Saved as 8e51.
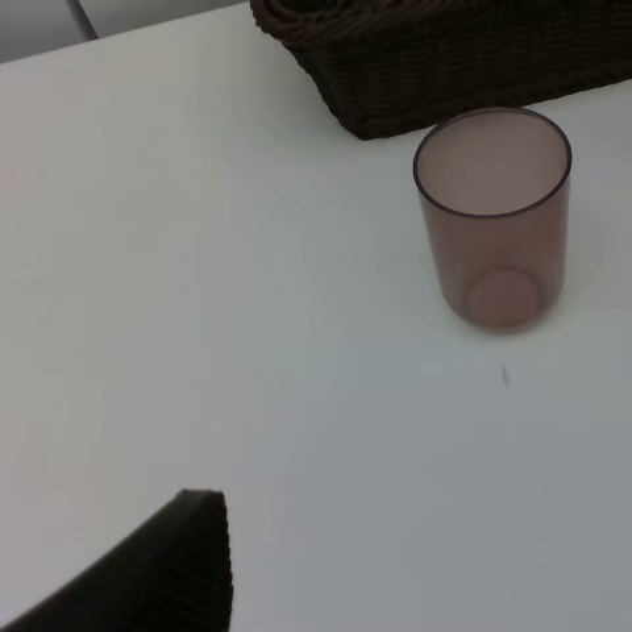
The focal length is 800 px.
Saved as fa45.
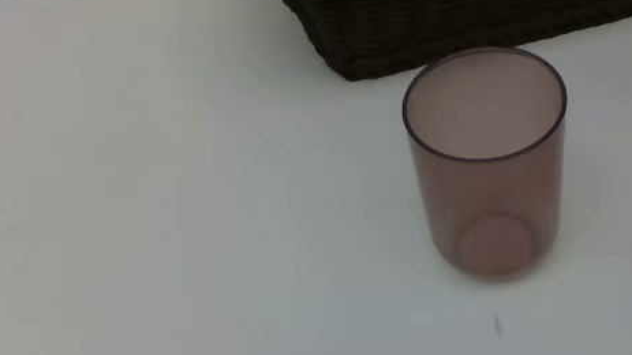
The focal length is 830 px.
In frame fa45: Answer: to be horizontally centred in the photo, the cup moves left.
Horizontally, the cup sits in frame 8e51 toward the right.
